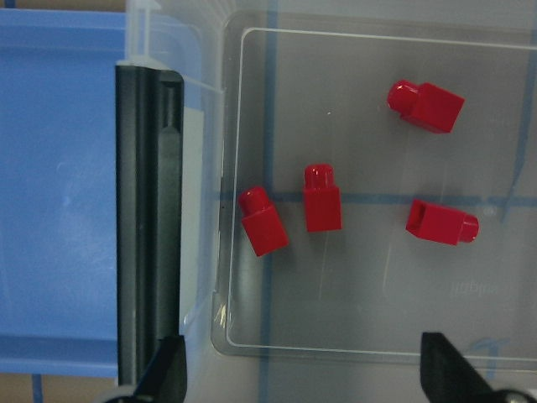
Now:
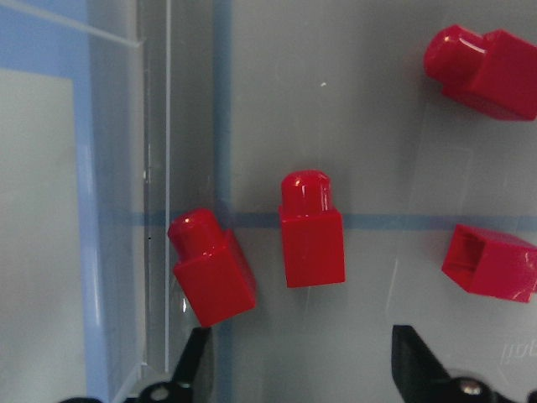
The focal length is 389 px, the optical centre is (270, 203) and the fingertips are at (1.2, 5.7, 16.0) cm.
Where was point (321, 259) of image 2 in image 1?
[327, 213]
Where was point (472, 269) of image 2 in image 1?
[420, 223]
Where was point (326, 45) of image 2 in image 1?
[331, 91]
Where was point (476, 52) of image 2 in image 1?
[414, 94]
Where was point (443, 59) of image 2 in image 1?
[397, 98]
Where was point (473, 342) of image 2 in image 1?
[430, 280]
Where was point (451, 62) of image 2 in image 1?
[401, 100]
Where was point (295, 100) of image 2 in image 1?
[313, 123]
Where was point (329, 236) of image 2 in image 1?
[332, 200]
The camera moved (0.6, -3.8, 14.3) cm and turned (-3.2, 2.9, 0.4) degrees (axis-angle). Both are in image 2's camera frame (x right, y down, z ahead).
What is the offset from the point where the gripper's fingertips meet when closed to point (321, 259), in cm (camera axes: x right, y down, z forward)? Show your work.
Match in image 1: (327, 213)
Lens distortion: small
Corrected for the turn = (327, 213) rotated by (3.2, -2.9, -0.4) degrees = (307, 191)
Shift in y = 191 − 259 = -68 px
Pixels from centre = 191 − 203 = -12 px
Depth = (focal length × move down − pixels from centre × move ahead) / shift = (389 × (-3.8) − (-12) × 14.3) / (-68) = (-1478.2 − (-171.6)) / (-68) = -1306.6 / (-68) = 19.2 cm
Right of the camera = (x − centre x) × depth / focal length = (321 − 270) × 19.2 / 389 = 2.5 cm
Down from the camera = (y − centre y) × depth / focal length = (259 − 203) × 19.2 / 389 = 2.8 cm
Offset = (right, down, depth) − fingertips = (2.5, 2.8, 19.2) − (1.2, 5.7, 16.0) = (1.3, -2.9, 3.2) cm
If I closed now, would that point be between the fingertips? no
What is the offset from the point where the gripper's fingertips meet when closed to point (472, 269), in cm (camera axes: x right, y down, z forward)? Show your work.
Match in image 1: (420, 223)
Lens distortion: small
Corrected for the turn = (420, 223) rotated by (3.2, -2.9, -0.4) degrees = (398, 200)
Shift in x = 398 − 472 = -74 px
Pixels from centre = 398 − 270 = 128 px
Depth = (focal length × move right − pixels from centre × move ahead) / shift = (389 × 0.6 − 128 × 14.3) / (-74) = (233.4 − 1830.4) / (-74) = -1597 / (-74) = 21.6 cm
Right of the camera = (x − centre x) × depth / focal length = (472 − 270) × 21.6 / 389 = 11.2 cm
Down from the camera = (y − centre y) × depth / focal length = (269 − 203) × 21.6 / 389 = 3.7 cm
Offset = (right, down, depth) − fingertips = (11.2, 3.7, 21.6) − (1.2, 5.7, 16.0) = (10.0, -2.0, 5.6) cm
If I closed now, would that point be between the fingertips? no
